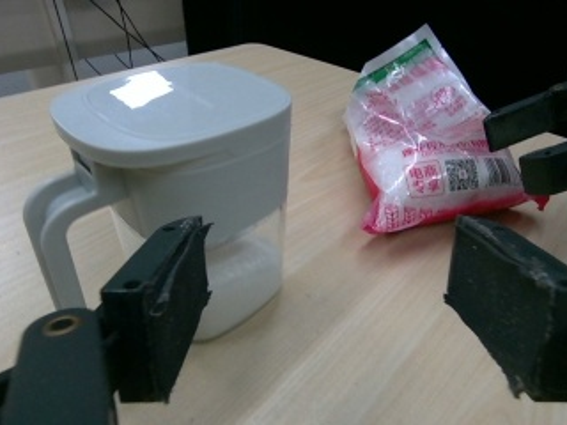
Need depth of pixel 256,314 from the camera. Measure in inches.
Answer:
8.3in.
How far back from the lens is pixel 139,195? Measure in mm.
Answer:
142mm.
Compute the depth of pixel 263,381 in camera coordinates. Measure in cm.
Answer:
18.1cm.
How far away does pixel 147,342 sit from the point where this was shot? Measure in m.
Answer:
0.070m.
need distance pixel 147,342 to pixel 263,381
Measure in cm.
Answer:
12.5cm.
